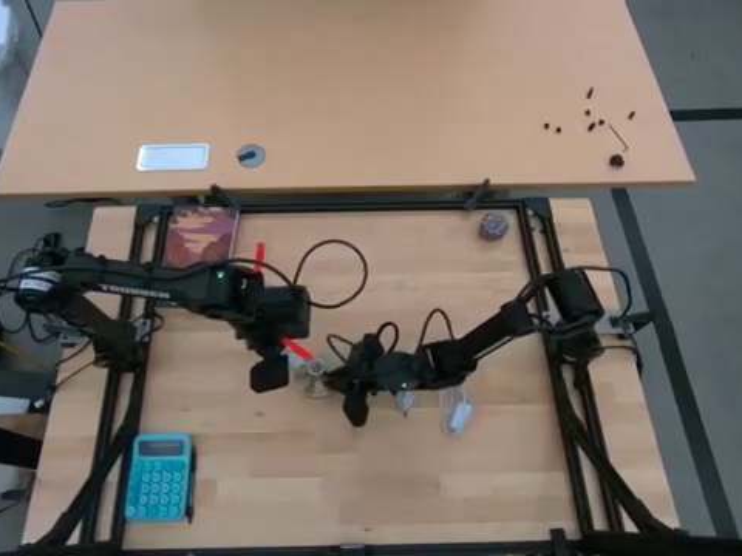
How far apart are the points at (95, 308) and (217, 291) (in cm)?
28.3
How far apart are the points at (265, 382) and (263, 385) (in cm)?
0.6
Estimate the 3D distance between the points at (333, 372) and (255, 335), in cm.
25.8
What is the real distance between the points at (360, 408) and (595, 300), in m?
0.424
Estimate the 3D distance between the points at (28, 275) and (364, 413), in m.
0.572
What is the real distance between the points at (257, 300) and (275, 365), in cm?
13.1
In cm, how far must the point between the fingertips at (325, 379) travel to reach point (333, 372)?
2.0
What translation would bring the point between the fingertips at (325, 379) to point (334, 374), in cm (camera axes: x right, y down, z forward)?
1.8, -0.9, 0.2
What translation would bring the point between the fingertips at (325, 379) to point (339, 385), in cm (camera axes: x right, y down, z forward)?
2.8, 0.3, -4.5
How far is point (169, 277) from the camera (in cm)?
67.1
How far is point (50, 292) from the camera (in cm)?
65.0
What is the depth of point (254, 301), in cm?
70.7
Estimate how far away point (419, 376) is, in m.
0.843
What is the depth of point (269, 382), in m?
0.775
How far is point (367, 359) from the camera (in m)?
0.884
